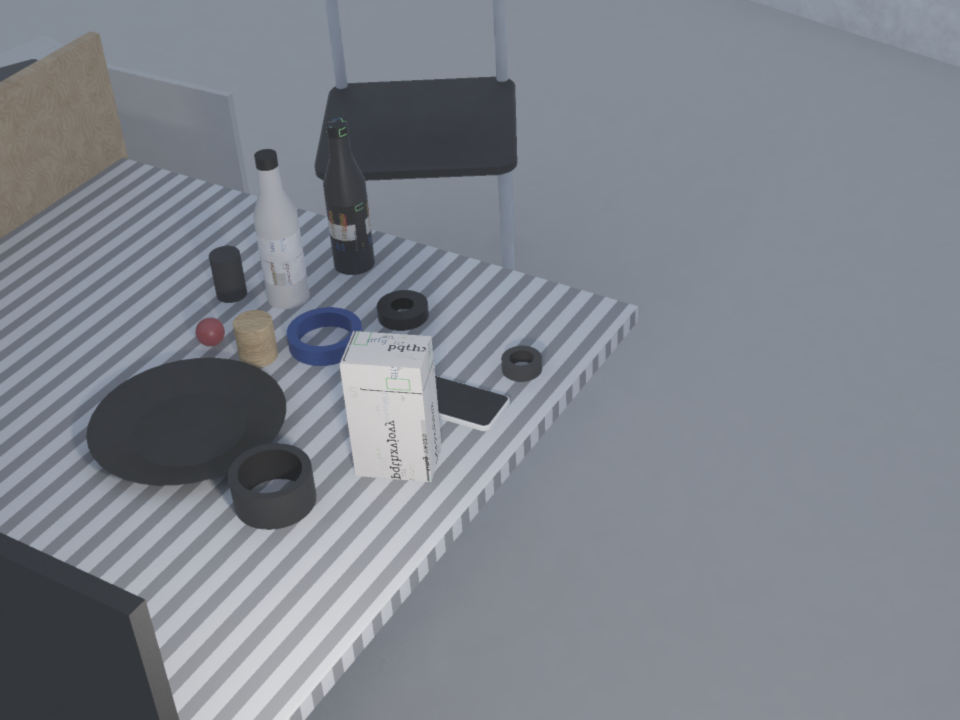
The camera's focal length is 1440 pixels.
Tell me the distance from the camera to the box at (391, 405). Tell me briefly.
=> 166 cm from the camera.
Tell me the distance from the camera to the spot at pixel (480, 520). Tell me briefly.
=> 287 cm from the camera.
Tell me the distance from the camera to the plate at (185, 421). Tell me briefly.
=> 183 cm from the camera.
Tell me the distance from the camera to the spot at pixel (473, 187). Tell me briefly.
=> 389 cm from the camera.
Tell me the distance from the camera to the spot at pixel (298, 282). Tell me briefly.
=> 201 cm from the camera.
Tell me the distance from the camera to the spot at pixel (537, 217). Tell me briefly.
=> 376 cm from the camera.
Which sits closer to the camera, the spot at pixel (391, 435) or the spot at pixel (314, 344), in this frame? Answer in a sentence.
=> The nearer one is the spot at pixel (391, 435).
